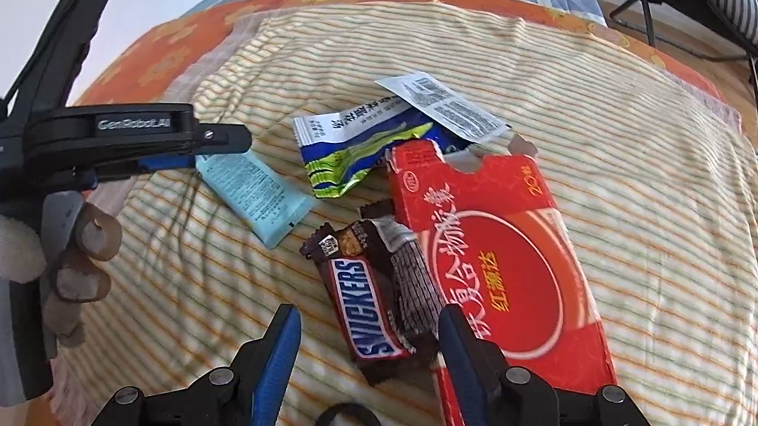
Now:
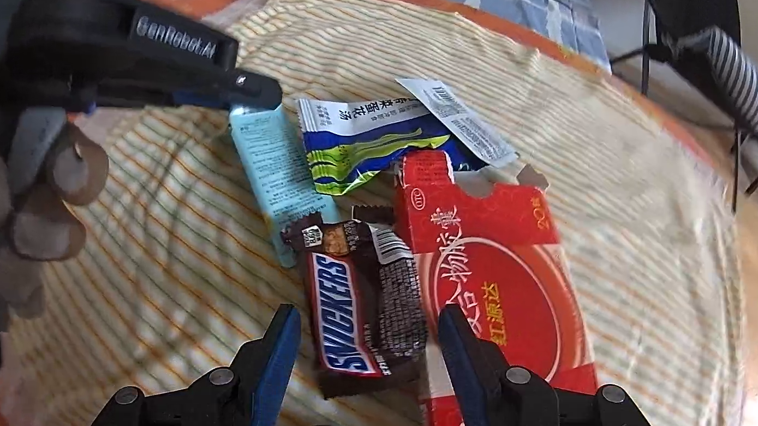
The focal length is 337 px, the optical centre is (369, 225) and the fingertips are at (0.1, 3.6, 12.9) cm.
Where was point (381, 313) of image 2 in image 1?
[398, 297]
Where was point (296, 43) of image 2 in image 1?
[289, 64]
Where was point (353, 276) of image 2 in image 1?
[370, 270]
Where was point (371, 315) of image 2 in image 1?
[390, 301]
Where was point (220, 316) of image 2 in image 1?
[251, 319]
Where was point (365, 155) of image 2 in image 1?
[357, 156]
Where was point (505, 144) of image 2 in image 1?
[494, 119]
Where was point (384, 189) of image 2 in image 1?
[382, 183]
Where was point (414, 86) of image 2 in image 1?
[396, 83]
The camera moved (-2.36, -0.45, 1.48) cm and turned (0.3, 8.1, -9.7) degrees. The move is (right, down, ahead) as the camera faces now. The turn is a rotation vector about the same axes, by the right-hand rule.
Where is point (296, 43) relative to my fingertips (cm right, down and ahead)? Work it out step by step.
Same point in image 1: (289, 64)
Lens distortion: too large to triangulate
Estimated depth ≈ 25.4 cm
Right of the camera ≈ -6.3 cm
Down from the camera ≈ -15.5 cm
Offset = (right, down, depth) - fingertips = (-6.3, -15.5, 25.4) - (0.1, 3.6, 12.9) = (-6.4, -19.1, 12.5) cm
Between the fingers? no
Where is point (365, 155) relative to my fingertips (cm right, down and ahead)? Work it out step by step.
Same point in image 1: (357, 156)
Lens distortion: small
With the camera's turn undone = (357, 156) rotated by (-0.3, -8.1, 9.7) degrees = (321, 152)
Shift in x = 321 - 365 = -44 px
Pixels from centre = 321 - 369 = -48 px
Depth = (focal length * move right - pixels from centre * move ahead) / shift = (337 * (-2.36) - (-48) * 1.48) / (-44) = (-795.32 - (-71.04)) / (-44) = -724.28 / (-44) = 16.5 cm
Right of the camera = (x - centre x) * depth / focal length = (365 - 369) * 16.5 / 337 = -0.2 cm
Down from the camera = (y - centre y) * depth / focal length = (155 - 225) * 16.5 / 337 = -3.4 cm
Offset = (right, down, depth) - fingertips = (-0.2, -3.4, 16.5) - (0.1, 3.6, 12.9) = (-0.3, -7.0, 3.6) cm
Between the fingers? no
